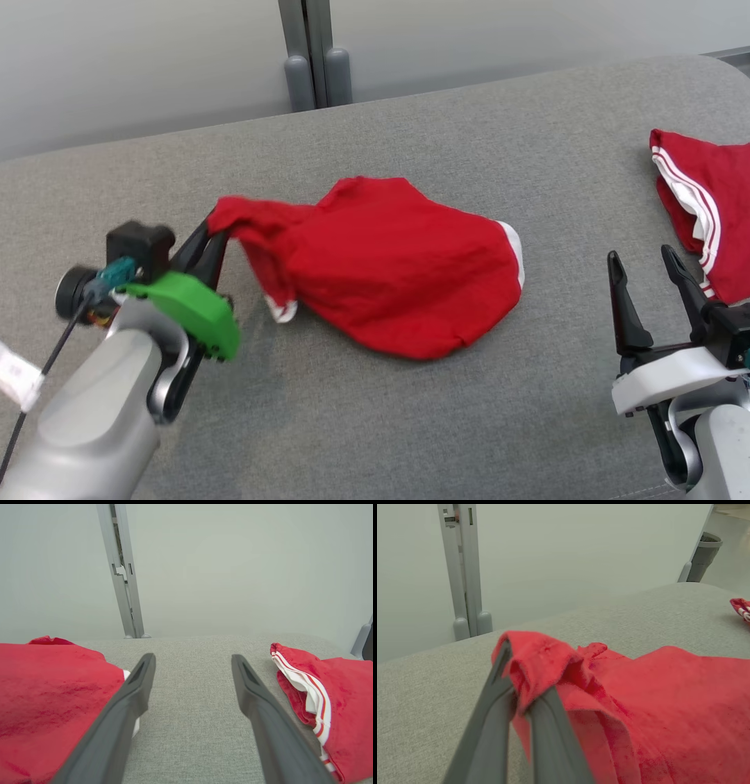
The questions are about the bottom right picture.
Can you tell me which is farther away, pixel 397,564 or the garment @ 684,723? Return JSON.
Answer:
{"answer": "pixel 397,564"}
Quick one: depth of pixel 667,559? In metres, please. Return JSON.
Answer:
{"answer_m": 1.034}
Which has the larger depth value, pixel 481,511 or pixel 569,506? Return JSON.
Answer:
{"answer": "pixel 569,506"}
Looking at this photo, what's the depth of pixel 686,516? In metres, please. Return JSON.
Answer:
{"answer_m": 0.957}
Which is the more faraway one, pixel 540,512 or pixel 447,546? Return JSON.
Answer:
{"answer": "pixel 540,512"}
